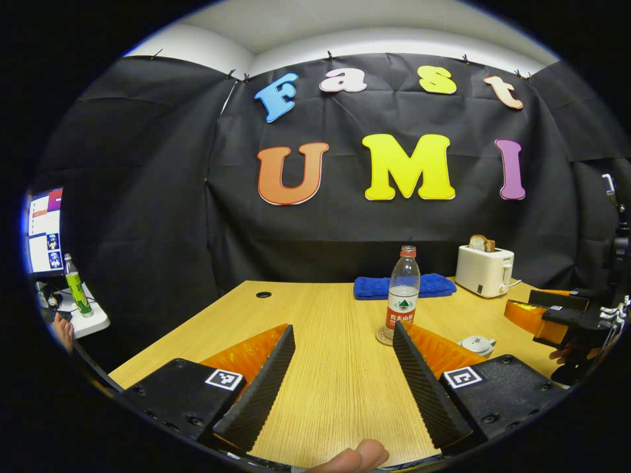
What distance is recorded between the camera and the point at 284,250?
789 mm

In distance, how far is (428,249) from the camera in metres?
0.67

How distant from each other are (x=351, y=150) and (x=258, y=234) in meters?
0.51

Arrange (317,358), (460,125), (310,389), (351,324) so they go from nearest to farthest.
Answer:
1. (310,389)
2. (317,358)
3. (351,324)
4. (460,125)

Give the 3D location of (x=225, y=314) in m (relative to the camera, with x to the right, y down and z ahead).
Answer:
(-0.248, 0.229, 0.488)

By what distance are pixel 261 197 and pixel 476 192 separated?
2.728 ft

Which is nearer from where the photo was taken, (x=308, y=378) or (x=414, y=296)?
(x=308, y=378)

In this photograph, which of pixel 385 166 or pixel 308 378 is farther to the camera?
pixel 385 166

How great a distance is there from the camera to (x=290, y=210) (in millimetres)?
773

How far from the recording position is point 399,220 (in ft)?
2.26

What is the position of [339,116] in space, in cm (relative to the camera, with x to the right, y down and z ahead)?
(7.9, -56.4, 73.5)

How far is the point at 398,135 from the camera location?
0.67 metres

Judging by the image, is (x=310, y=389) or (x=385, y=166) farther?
(x=385, y=166)

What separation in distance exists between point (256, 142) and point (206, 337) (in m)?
0.83

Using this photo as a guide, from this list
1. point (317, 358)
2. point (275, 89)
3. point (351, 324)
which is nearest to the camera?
point (317, 358)

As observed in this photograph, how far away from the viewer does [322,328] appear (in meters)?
0.42

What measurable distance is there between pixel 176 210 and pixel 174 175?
161 mm

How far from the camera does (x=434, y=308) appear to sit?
18.22 inches

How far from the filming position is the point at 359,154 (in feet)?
2.35

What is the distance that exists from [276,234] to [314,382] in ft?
2.00

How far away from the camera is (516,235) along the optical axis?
545 millimetres

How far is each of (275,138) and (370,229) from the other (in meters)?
0.58

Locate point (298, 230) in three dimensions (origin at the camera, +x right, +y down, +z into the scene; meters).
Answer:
(-0.062, -0.026, 0.766)
